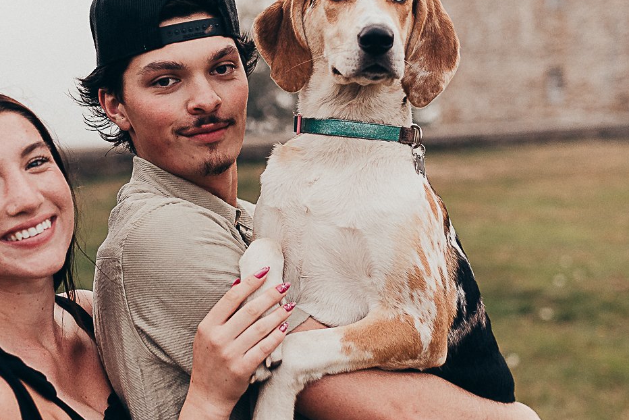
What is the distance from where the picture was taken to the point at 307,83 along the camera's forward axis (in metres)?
2.39

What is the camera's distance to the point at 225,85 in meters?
2.05

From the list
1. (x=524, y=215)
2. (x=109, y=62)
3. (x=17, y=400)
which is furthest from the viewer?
(x=524, y=215)

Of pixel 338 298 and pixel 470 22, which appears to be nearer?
pixel 338 298

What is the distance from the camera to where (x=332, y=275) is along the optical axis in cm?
216

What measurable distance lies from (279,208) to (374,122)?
1.14 feet

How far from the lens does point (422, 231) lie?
2.18 meters

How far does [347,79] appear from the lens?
225 centimetres

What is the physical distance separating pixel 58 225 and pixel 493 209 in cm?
1188

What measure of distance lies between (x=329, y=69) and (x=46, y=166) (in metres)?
0.80

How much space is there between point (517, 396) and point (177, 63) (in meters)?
5.75

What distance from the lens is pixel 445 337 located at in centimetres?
214

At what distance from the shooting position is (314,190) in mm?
2167

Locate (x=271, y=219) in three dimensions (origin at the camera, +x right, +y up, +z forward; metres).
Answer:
(-0.11, -0.02, 2.18)

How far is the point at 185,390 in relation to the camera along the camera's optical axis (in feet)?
6.23

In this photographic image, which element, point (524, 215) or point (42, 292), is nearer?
point (42, 292)

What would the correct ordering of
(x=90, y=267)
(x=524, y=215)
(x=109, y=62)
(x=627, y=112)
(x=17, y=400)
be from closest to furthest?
1. (x=17, y=400)
2. (x=109, y=62)
3. (x=90, y=267)
4. (x=524, y=215)
5. (x=627, y=112)

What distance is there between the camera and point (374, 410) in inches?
76.5

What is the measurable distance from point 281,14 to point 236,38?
369 millimetres

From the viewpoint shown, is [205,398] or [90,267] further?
[90,267]

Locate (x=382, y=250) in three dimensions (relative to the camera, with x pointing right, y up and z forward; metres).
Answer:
(0.16, -0.10, 2.12)

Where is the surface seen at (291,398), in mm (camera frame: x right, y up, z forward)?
(-55, -411, 1914)

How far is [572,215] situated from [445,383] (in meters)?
11.6
